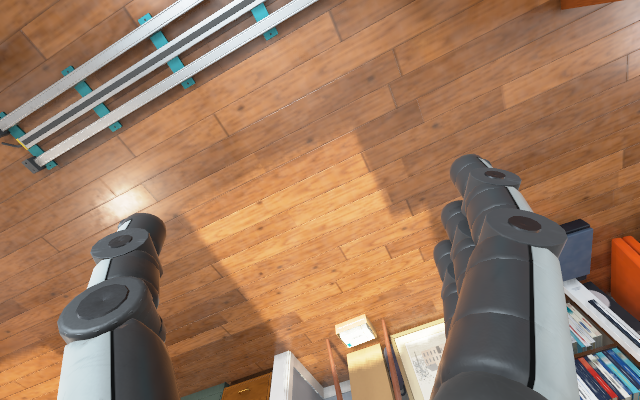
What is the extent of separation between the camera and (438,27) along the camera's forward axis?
3.977 feet

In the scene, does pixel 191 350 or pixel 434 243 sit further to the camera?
pixel 191 350

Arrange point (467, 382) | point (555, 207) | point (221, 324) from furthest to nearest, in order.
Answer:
point (221, 324) > point (555, 207) > point (467, 382)

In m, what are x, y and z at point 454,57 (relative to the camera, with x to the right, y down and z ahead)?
(0.611, -0.647, 1.270)

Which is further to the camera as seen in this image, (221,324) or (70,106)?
(221,324)

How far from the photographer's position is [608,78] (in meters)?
1.337

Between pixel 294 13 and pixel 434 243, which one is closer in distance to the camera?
pixel 294 13

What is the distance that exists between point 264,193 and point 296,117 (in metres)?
0.459

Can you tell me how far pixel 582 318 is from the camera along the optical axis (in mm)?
1844

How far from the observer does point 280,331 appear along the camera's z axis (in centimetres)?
212.2

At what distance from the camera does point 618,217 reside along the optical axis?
1.729 m

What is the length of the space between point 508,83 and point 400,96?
1.689ft

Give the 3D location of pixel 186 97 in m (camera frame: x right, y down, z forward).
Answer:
(-0.626, -0.480, 1.311)

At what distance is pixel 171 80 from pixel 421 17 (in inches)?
44.07

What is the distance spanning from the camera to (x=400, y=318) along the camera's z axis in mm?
2101

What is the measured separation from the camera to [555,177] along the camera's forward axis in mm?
1581

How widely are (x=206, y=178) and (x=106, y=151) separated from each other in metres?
0.497

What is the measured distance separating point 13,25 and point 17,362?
249.6 cm

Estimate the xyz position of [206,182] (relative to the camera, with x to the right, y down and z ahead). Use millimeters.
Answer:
(-617, -95, 1519)

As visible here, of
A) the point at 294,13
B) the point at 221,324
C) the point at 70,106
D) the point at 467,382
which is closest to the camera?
the point at 467,382

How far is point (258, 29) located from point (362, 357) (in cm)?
228.4

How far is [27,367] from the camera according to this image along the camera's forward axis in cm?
221.9

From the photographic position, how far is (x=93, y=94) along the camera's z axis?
126.7cm
